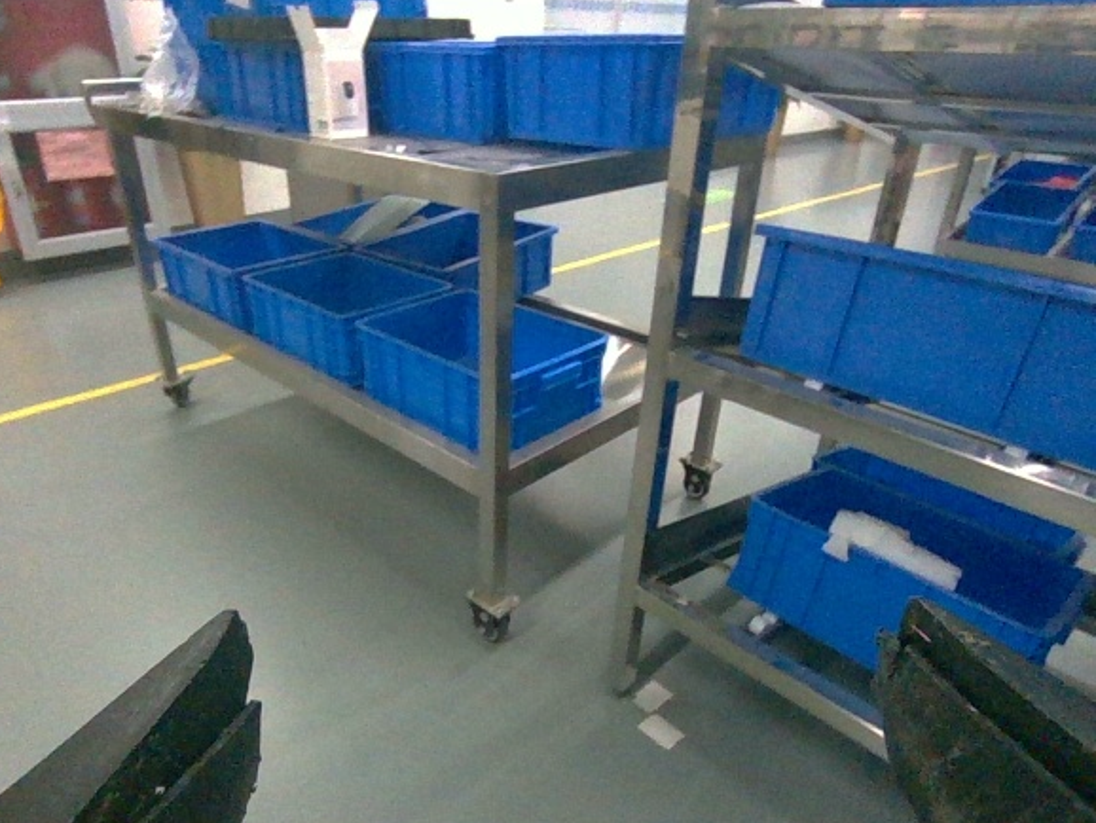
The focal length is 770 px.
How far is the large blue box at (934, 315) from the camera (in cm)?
84.5
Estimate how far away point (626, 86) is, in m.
1.225
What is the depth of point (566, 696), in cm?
139.0
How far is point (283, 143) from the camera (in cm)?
143.9
